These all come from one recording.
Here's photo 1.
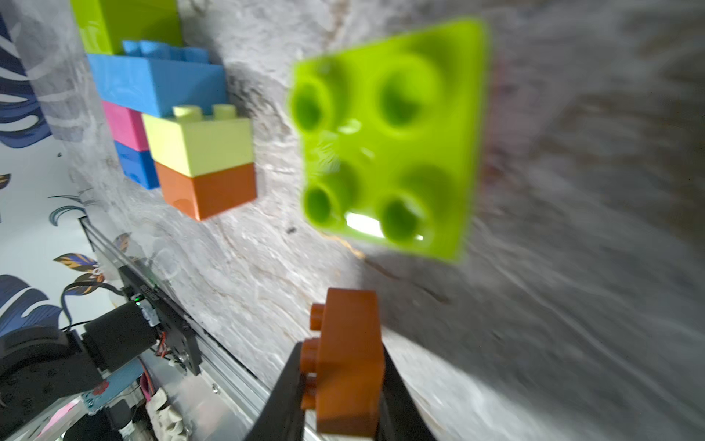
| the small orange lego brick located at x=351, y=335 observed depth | 74 mm |
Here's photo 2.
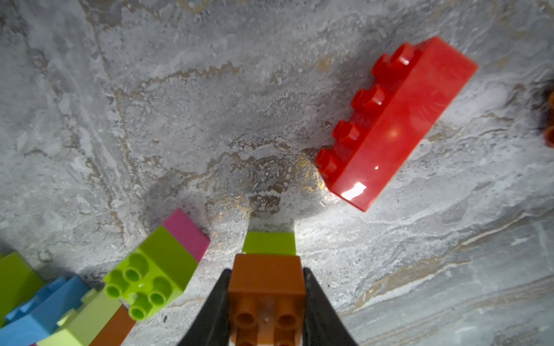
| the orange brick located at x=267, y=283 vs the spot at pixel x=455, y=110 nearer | the orange brick located at x=267, y=283 |
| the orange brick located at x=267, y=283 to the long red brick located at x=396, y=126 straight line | 77 mm |
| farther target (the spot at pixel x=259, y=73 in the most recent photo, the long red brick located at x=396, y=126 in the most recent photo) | the spot at pixel x=259, y=73 in the most recent photo |
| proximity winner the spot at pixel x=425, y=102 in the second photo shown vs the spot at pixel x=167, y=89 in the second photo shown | the spot at pixel x=425, y=102 in the second photo shown |
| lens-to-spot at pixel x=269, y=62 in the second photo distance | 101 mm |
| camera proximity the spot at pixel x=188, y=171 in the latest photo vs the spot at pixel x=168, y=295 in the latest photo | the spot at pixel x=168, y=295 in the latest photo |
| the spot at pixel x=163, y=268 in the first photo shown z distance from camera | 262 mm |
